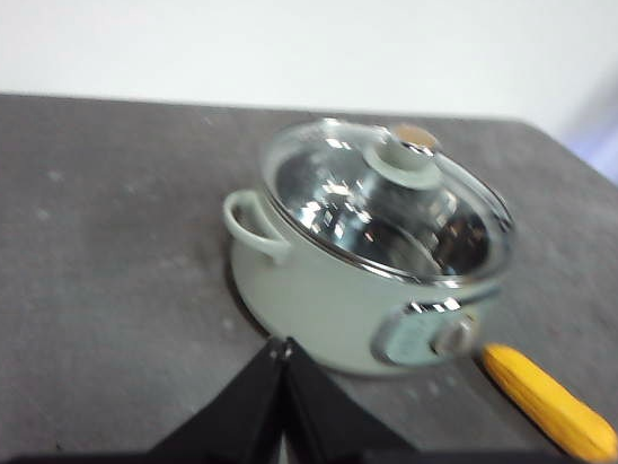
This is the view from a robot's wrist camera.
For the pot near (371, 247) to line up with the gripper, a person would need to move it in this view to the left.
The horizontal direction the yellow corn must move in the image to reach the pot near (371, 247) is left.
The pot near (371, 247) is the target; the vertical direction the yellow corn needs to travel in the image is up.
